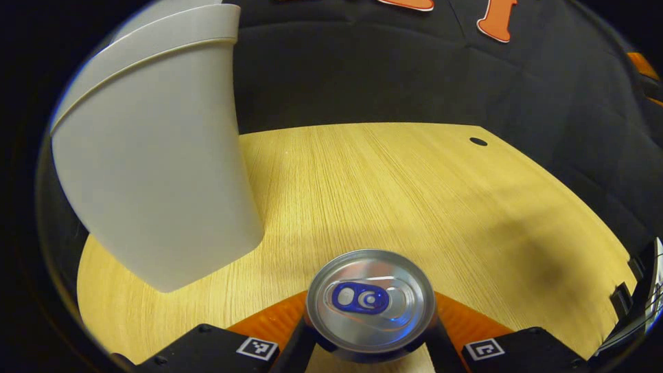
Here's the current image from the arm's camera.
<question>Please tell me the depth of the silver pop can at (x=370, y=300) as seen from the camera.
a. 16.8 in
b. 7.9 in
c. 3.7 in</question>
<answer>c</answer>
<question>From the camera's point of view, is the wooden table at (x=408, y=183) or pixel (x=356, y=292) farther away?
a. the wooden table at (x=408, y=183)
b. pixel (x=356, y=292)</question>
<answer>a</answer>
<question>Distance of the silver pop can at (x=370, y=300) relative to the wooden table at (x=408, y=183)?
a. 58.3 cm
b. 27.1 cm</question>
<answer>b</answer>
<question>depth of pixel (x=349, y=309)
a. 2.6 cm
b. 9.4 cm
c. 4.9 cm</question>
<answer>b</answer>
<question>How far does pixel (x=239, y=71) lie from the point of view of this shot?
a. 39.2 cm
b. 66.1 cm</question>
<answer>a</answer>
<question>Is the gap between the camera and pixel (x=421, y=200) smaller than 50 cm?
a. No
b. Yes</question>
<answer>b</answer>
